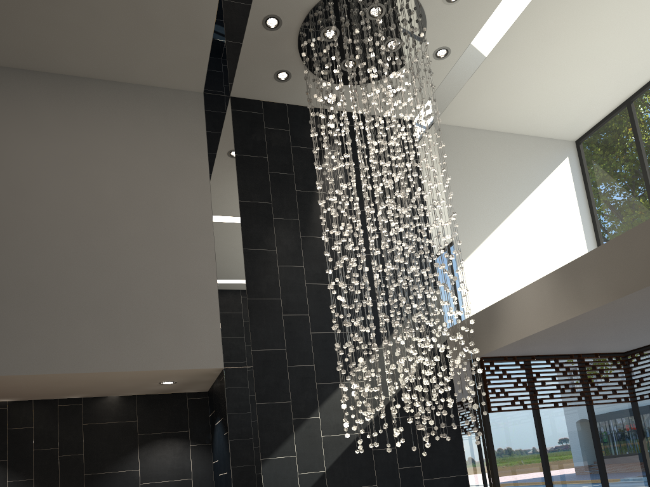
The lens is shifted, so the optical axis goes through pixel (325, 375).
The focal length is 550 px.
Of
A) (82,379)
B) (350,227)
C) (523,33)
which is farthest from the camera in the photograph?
(523,33)

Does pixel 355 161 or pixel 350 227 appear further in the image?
pixel 355 161

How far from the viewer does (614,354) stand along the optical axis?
23.4ft

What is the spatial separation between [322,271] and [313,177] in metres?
1.15

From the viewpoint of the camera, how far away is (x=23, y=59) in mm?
5369

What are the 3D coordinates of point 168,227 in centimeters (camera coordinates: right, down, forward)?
(-161, -151, 562)

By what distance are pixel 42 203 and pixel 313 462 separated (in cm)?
366

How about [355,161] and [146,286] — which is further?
[355,161]

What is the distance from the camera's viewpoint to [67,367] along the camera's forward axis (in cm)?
503

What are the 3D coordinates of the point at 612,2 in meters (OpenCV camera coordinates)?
(2.86, -3.71, 5.44)

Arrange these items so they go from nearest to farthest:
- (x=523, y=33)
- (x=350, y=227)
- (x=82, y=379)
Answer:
(x=350, y=227) < (x=82, y=379) < (x=523, y=33)

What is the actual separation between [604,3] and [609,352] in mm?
3868

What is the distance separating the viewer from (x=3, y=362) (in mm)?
4869

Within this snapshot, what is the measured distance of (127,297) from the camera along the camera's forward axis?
5.34 meters

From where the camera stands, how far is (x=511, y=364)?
6.50 m

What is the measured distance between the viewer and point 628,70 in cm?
647

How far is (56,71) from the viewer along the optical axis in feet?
18.2

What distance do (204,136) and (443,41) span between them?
8.90 feet

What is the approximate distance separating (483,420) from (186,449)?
137 inches

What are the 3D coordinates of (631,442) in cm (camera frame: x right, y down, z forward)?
(391, 87, 698)

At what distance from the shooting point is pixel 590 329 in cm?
555

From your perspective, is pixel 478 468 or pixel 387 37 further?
pixel 478 468

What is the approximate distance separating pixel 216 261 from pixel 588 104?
5.22 m
